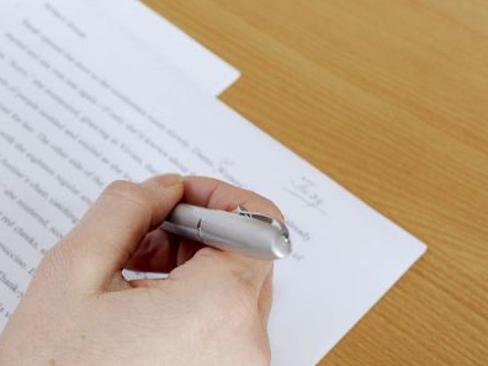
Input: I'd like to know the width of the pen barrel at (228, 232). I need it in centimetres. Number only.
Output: 1.4
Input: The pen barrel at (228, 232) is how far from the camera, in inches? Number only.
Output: 20.7
